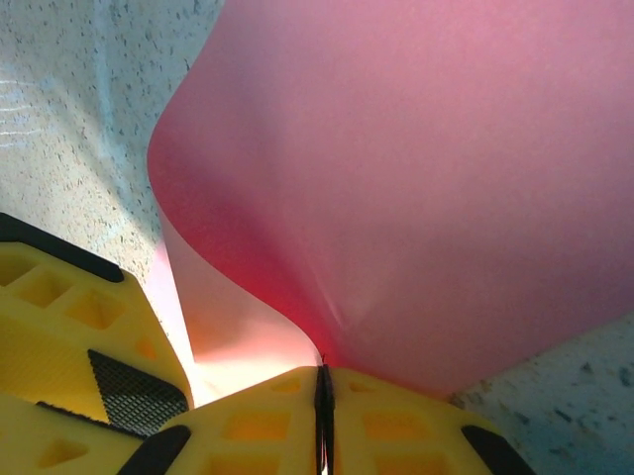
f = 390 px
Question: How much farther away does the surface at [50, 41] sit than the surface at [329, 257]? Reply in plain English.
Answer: Roughly 81 millimeters farther from the camera.

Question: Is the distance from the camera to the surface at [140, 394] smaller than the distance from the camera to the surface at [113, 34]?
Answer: yes

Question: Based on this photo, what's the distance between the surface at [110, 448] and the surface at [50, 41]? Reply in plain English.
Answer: About 183 millimeters.

